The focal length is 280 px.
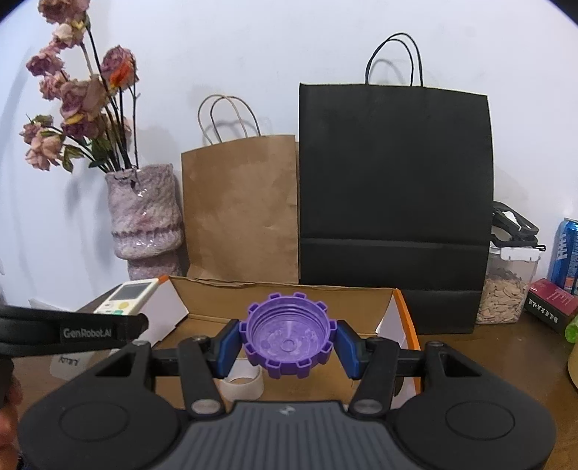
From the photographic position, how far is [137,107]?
1.571ft

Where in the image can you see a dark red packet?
(550, 301)

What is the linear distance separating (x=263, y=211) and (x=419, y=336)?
284 millimetres

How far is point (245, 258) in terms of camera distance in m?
0.411

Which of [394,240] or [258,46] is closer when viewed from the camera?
[394,240]

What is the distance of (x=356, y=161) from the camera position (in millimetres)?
321

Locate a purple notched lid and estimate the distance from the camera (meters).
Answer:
(288,336), 0.140 meters

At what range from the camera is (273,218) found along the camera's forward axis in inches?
15.63

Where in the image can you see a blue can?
[569,249]

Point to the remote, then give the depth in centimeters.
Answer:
[127, 295], 21.2 centimeters

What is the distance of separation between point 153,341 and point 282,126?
382mm

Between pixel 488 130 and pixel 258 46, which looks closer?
pixel 488 130

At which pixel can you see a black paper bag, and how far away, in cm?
(395, 189), 31.5 cm

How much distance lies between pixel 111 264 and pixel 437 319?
2.311ft

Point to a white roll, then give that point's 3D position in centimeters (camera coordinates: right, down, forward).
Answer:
(243, 384), at (-4.3, 14.0, 22.9)

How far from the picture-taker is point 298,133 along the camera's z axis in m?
0.431

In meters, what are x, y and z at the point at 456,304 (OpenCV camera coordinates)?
(0.228, 0.089, 0.315)

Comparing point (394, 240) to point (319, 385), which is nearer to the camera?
point (319, 385)

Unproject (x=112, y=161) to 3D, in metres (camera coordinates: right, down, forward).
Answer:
(-0.298, -0.132, 0.387)

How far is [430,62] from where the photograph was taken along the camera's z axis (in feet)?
1.160

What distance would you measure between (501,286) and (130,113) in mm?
751

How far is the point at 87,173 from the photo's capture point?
0.547m

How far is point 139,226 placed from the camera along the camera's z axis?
393 millimetres
